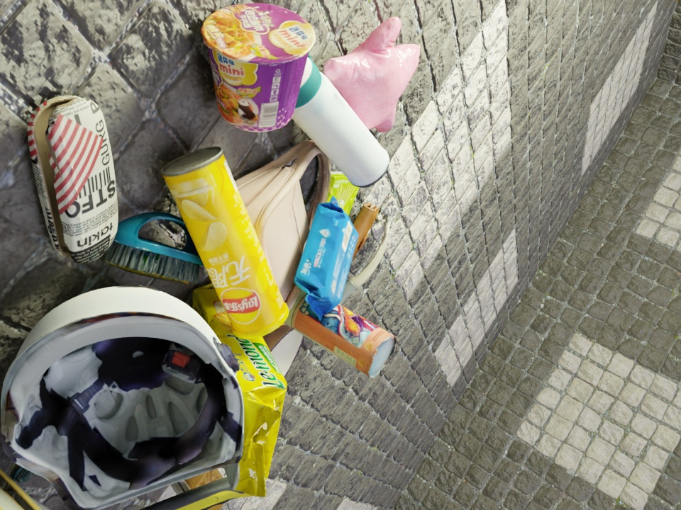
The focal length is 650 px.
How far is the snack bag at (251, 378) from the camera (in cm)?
81.5
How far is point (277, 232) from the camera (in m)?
0.837
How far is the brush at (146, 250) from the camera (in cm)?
71.4
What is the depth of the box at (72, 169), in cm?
58.6
